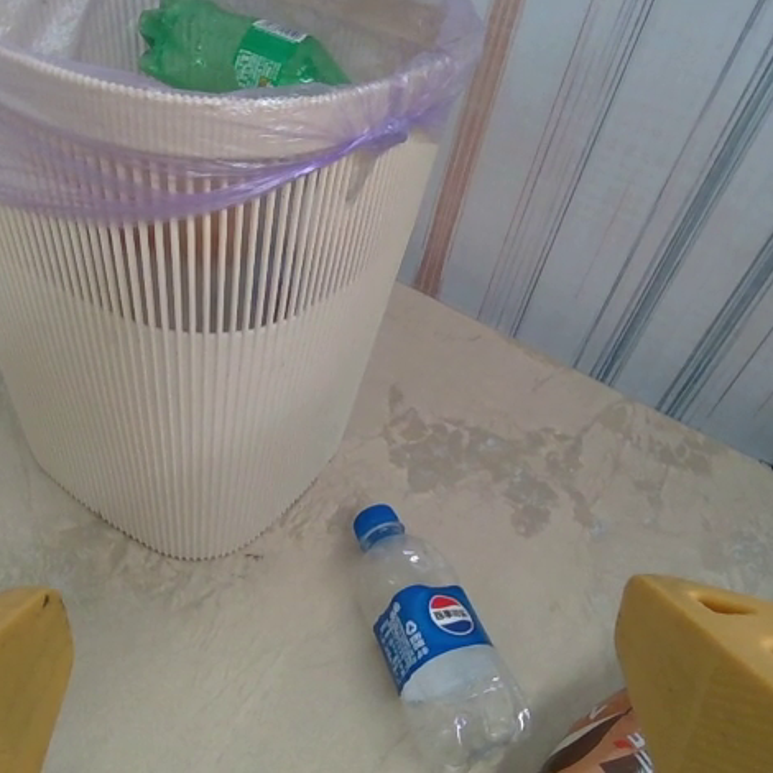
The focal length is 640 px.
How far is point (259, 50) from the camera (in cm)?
37.4
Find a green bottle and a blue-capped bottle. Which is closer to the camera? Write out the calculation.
Green bottle: pixel (209, 48), depth ≈ 38.7 cm
Blue-capped bottle: pixel (461, 698), depth ≈ 32.5 cm
Compare the depths: 32.5 < 38.7
Answer: blue-capped bottle
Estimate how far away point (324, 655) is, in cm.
38.2
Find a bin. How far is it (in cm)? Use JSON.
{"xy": [180, 255], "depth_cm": 25.0}
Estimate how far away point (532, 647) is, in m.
0.405
